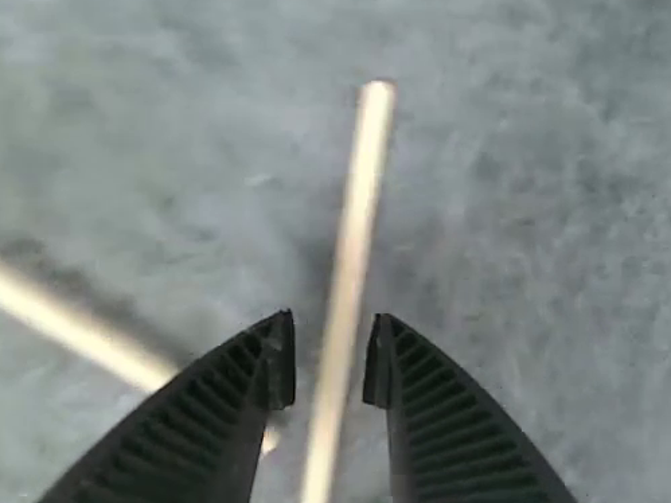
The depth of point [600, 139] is 0.14 m.
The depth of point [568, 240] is 0.14 m.
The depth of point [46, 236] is 0.13 m.
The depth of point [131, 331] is 0.13 m.
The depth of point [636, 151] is 0.14 m.
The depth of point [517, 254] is 0.14 m.
